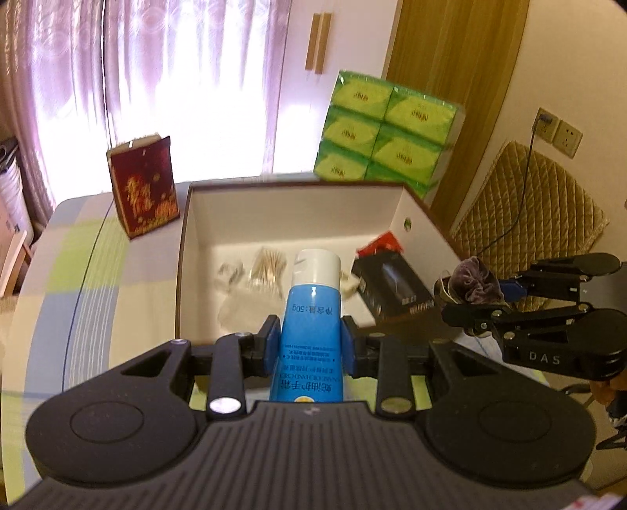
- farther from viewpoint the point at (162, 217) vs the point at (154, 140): The point at (162, 217).
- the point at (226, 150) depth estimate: 137 centimeters.
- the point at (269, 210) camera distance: 44 centimeters.
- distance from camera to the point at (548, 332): 12 centimeters.
